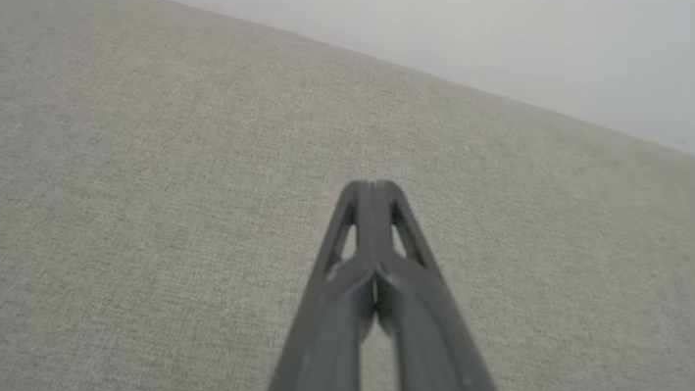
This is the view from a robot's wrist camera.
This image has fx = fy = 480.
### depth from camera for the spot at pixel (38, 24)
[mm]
Approx. 376 mm

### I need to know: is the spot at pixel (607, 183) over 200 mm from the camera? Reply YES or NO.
YES

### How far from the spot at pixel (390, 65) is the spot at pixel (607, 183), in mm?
Approx. 225 mm

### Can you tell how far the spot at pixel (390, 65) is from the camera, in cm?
Approx. 47.2 cm

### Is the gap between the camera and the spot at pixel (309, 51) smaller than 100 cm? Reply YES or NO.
YES

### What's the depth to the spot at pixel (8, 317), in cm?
Approx. 20.2 cm

